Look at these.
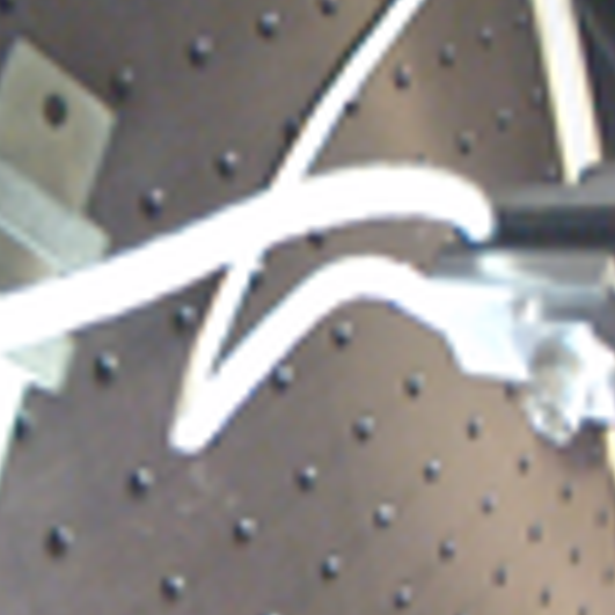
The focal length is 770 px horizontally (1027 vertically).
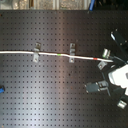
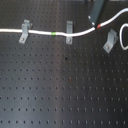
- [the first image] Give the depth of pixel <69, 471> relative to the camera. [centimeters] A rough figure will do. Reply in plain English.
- I'd say 19cm.
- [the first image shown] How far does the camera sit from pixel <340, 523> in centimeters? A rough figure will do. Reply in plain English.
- Its depth is about 25cm.
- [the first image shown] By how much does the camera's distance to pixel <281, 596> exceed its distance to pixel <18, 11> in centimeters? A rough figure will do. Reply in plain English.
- My estimate is 5cm.
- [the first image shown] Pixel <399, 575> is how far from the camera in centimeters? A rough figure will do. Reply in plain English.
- 26cm from the camera.
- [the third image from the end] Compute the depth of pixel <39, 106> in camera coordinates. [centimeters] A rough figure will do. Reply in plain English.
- Estimated at 18cm.
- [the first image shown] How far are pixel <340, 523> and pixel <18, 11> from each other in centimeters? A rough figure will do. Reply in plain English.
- Around 15cm.
